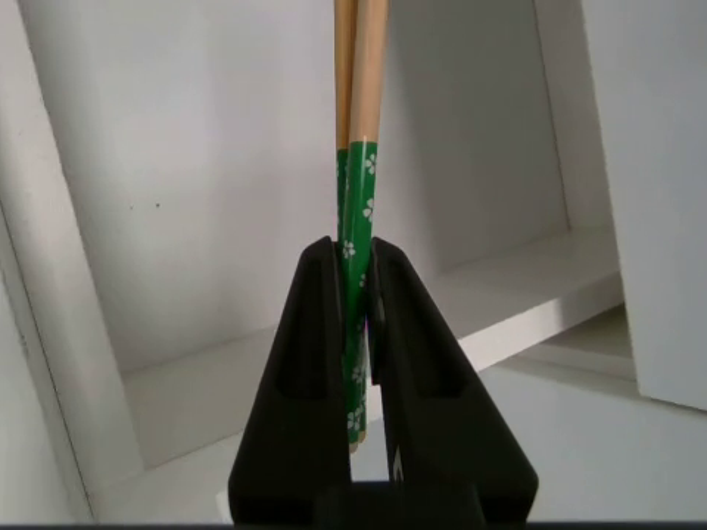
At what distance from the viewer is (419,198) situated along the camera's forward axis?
13.84 inches

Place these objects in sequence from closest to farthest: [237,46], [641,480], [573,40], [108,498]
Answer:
[108,498] < [641,480] < [237,46] < [573,40]

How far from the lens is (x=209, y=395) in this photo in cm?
20.4

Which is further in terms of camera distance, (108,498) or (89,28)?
(89,28)

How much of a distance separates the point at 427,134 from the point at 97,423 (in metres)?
0.290

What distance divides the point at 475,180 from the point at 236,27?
0.662 feet

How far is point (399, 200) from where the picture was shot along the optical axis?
13.54 inches

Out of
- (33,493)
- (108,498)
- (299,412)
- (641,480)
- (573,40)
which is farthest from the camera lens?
(573,40)

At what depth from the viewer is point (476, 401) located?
8.2 centimetres

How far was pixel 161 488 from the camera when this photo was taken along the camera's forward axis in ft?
0.478

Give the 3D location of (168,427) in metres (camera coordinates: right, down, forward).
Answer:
(-0.071, 0.062, 0.177)

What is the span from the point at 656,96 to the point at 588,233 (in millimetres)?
222

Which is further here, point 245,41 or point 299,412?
point 245,41

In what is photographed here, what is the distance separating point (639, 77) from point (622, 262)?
70mm

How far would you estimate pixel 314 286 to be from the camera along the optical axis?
106 mm

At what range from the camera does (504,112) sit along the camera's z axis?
1.254 feet

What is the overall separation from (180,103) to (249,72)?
48mm

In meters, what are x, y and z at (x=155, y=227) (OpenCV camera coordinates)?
(-0.114, -0.021, 0.266)

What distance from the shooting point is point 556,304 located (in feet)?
0.762

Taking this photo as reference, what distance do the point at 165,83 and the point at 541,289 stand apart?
23.7 cm

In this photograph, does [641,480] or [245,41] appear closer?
[641,480]

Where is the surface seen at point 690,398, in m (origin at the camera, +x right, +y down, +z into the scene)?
(0.127, 0.051, 0.191)

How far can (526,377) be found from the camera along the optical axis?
10.07 inches
